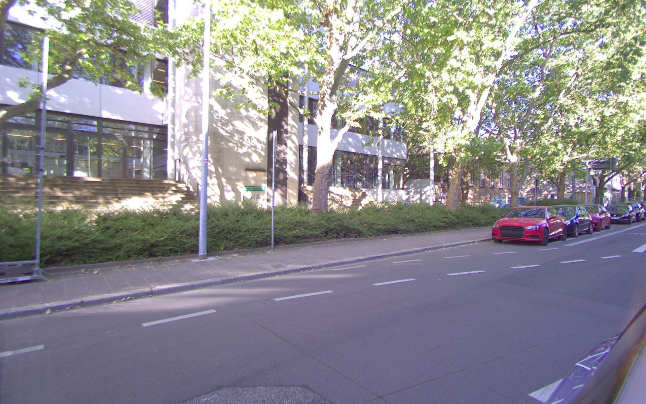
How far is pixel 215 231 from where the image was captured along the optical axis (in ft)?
29.3

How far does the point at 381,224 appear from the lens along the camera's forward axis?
1265 centimetres

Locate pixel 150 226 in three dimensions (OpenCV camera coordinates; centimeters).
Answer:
(-421, 67, 840)

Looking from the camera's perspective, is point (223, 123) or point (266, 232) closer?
point (266, 232)

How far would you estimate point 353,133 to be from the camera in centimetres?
2961

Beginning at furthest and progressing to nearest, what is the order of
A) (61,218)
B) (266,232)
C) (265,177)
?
1. (265,177)
2. (266,232)
3. (61,218)

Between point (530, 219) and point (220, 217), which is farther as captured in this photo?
point (530, 219)

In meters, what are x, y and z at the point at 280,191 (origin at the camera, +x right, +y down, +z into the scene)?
(-2.20, -0.37, 19.11)

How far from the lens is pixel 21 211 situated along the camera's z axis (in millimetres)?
7586

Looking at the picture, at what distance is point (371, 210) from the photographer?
1383 centimetres

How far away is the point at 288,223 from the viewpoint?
1027cm

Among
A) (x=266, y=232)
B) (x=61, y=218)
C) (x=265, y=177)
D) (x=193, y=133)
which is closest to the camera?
(x=61, y=218)

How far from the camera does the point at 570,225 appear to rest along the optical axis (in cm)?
1416

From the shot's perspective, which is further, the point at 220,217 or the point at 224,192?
the point at 224,192

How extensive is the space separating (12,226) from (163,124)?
14.0m

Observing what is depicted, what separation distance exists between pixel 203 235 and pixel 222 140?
985cm

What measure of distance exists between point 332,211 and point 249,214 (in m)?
3.10

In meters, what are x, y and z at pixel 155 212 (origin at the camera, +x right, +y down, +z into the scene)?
(-4.42, 0.38, 9.08)

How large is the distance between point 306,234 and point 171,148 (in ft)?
31.5

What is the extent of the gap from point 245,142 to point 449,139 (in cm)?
1046

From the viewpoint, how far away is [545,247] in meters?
11.1

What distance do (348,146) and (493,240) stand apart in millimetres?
17438

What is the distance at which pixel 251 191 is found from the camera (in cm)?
1794
